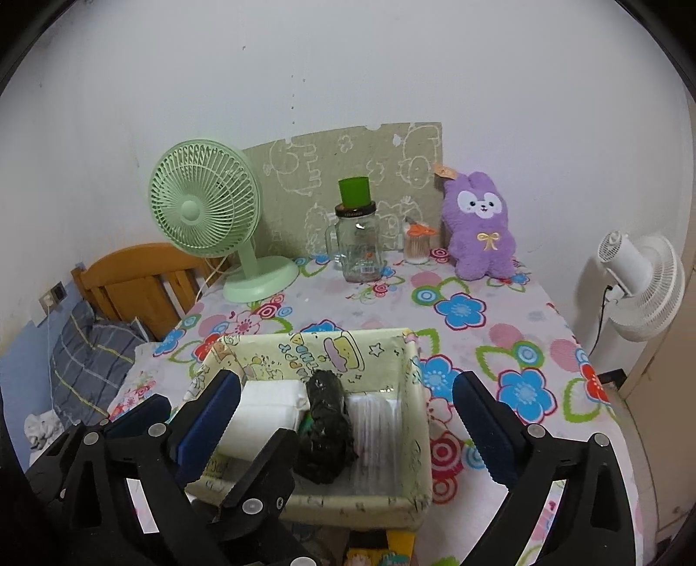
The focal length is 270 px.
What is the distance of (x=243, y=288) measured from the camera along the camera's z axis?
1.681 feet

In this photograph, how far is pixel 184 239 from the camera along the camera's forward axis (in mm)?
395

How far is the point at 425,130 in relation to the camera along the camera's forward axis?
1.477 ft

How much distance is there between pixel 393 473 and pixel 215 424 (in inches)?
6.97

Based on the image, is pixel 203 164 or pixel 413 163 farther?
pixel 413 163

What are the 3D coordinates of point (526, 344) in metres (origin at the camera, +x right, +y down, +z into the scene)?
(0.248, 0.063, 0.305)

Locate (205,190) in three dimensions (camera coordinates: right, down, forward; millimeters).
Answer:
(-214, -163, 344)

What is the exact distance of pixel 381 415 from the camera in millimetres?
245

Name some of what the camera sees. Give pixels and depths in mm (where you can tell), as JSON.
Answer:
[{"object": "white fan", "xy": [640, 286]}, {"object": "folded white cloth", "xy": [265, 413], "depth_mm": 219}, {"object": "pale yellow cartoon-print fabric box", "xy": [362, 349], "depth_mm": 240}, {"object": "clear plastic packet", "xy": [373, 413]}, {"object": "purple plush rabbit", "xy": [479, 226], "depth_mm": 427}, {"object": "green desk fan", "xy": [205, 213], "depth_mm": 362}]

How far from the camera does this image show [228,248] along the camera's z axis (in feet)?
1.435

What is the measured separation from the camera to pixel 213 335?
43.0 centimetres

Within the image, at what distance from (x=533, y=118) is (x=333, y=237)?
0.558m

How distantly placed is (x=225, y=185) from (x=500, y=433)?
0.417 meters

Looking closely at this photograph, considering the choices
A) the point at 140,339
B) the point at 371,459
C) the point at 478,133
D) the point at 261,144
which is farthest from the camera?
the point at 140,339

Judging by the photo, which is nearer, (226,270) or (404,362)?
(404,362)

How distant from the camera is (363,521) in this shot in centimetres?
11.5

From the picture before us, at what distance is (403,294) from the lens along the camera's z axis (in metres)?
0.450

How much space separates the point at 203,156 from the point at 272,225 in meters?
0.296
